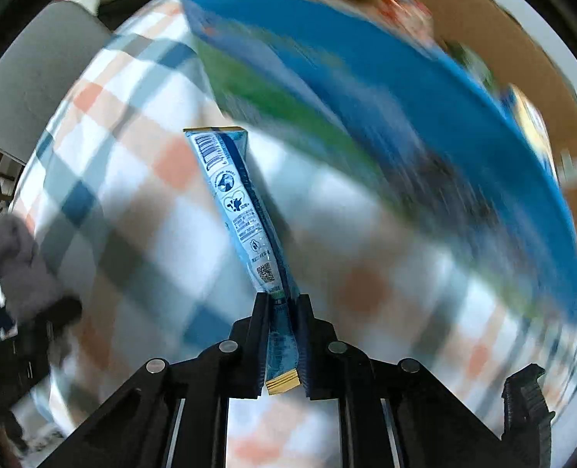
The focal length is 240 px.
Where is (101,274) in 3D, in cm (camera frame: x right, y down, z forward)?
(-11.4, 2.5, 11.2)

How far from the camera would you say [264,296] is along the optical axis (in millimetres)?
102

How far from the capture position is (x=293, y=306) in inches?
4.25

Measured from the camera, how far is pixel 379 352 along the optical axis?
11.7 cm

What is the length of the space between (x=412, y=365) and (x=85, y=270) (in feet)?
0.588

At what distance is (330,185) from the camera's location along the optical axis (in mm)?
123

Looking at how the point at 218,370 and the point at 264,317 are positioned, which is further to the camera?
the point at 264,317

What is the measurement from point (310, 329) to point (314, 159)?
87mm

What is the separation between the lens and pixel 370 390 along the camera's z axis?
53mm

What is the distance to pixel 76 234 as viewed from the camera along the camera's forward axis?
111 mm

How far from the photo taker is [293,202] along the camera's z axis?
0.397 ft

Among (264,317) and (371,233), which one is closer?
(264,317)

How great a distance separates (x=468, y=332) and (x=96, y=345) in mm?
257

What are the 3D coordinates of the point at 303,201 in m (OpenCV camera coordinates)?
(0.008, -0.017, 0.121)

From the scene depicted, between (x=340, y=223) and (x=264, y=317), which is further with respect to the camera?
(x=340, y=223)

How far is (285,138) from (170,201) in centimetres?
7.0

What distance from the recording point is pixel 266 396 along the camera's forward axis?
113 millimetres

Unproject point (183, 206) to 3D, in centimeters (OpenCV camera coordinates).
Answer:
(-5.5, -1.5, 11.6)

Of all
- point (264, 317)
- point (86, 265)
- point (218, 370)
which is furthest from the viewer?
point (86, 265)

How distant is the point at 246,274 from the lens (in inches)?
4.60

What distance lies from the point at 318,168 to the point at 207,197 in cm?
6.0

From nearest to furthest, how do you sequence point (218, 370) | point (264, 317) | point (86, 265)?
point (218, 370)
point (264, 317)
point (86, 265)

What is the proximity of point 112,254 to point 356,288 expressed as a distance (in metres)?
0.142
